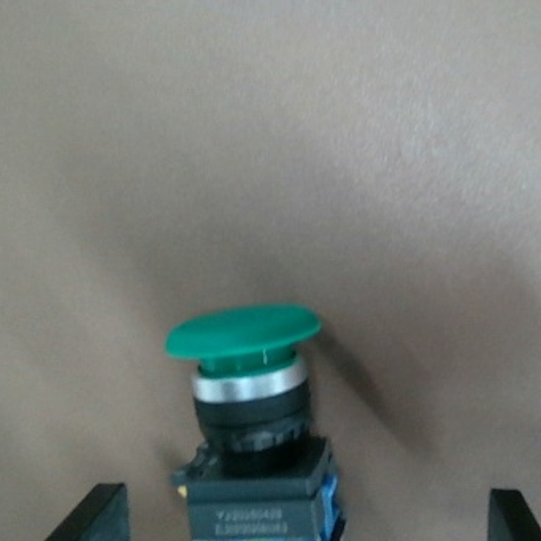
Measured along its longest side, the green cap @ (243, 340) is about 4 centimeters.
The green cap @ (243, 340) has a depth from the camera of 14 centimeters.
